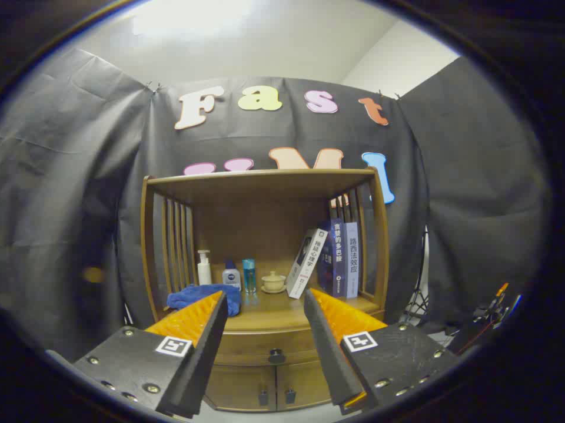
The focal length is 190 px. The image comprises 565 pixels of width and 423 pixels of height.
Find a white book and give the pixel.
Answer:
(306,262)

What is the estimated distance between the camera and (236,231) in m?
0.71

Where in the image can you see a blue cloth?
[196,295]

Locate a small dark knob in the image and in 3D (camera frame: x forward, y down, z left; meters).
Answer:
(276, 355), at (0.308, 0.361, 0.002)

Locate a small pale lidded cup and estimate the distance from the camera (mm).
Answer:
(273, 281), 579 mm

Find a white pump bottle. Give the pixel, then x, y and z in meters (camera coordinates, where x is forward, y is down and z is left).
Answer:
[203,268], at (0.583, 0.221, 0.262)

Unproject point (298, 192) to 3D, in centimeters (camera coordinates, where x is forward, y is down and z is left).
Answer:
(61.0, -7.0, -5.2)

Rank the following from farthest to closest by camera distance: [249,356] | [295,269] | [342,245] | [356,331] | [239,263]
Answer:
[239,263], [295,269], [342,245], [249,356], [356,331]

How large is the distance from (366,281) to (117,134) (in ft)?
4.00

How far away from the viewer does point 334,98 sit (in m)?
0.98

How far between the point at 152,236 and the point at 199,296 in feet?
0.68

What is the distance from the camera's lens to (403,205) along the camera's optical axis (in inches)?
35.49

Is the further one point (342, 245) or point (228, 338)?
point (342, 245)

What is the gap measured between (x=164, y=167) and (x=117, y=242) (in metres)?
0.46

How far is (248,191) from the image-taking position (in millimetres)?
551

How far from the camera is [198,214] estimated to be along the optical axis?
0.70 meters

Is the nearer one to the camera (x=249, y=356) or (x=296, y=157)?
(x=249, y=356)

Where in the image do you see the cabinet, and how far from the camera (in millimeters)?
(261, 193), 589 millimeters

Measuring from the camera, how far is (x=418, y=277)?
901mm

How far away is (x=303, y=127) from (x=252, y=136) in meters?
0.27

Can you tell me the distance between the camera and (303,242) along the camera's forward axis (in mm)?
695

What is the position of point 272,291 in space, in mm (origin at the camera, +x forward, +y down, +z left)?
(579, 300, 30)

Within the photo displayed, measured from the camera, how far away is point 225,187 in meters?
0.48
